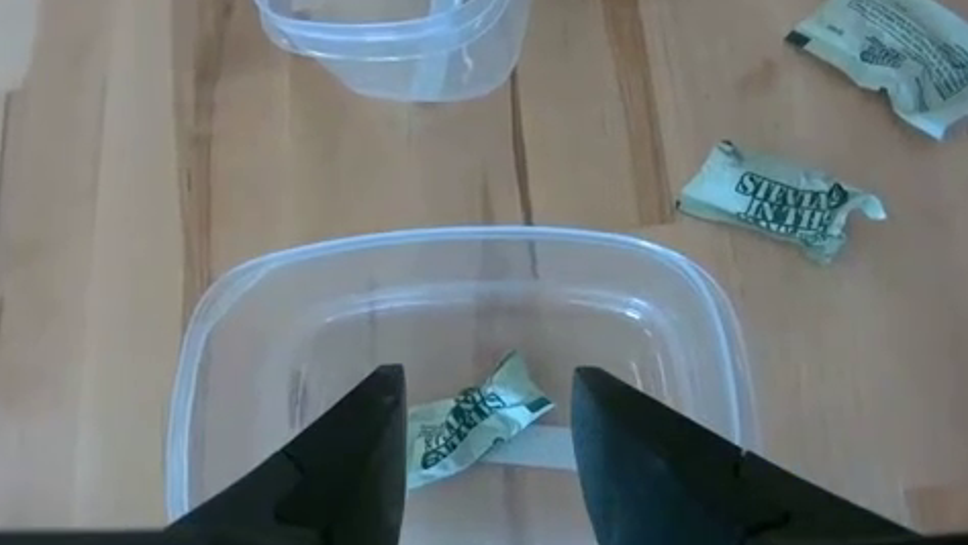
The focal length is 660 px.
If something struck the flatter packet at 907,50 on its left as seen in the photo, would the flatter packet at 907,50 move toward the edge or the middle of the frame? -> the edge
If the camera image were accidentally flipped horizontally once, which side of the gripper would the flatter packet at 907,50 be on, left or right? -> left
